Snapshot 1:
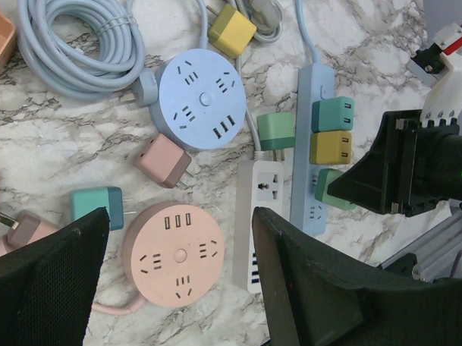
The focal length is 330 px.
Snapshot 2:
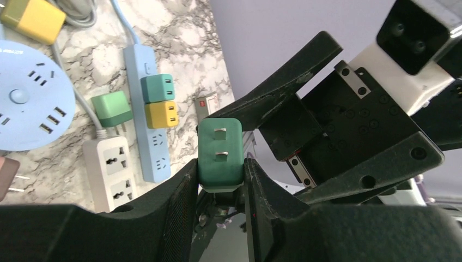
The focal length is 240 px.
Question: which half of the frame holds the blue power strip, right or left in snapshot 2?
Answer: left

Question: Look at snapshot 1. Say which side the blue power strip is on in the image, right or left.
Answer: right

